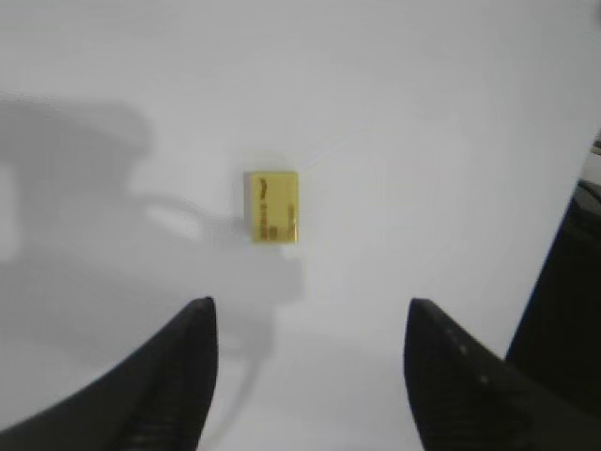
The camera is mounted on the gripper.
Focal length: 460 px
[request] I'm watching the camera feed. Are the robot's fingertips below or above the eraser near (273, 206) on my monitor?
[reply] below
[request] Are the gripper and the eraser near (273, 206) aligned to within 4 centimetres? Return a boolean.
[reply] true
